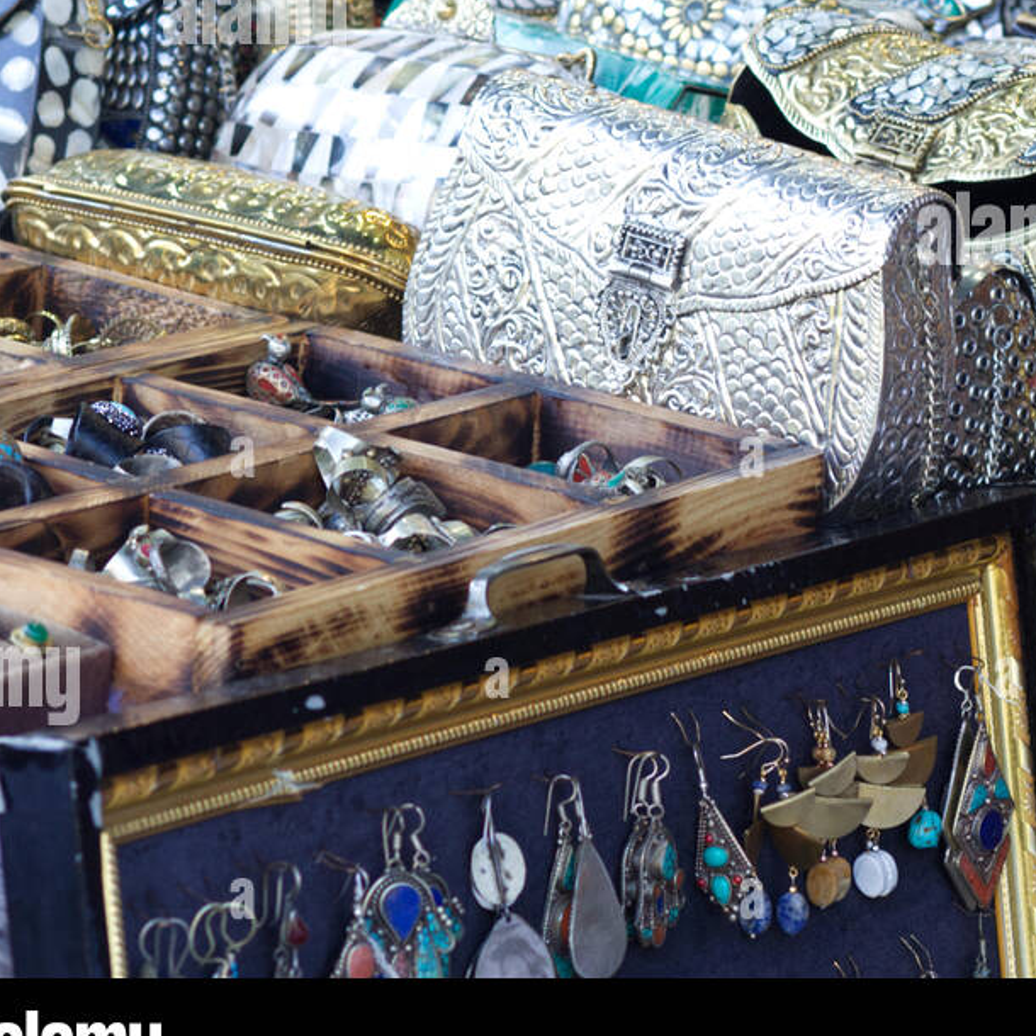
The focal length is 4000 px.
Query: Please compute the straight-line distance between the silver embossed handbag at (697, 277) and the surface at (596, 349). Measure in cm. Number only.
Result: 5
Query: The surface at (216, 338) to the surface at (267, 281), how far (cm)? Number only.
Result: 5
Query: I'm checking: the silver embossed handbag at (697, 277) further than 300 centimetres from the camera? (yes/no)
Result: No.
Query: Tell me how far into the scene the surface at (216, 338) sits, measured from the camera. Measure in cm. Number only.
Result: 127
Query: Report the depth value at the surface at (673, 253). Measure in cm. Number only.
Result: 122
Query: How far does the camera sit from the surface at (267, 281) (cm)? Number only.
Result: 131
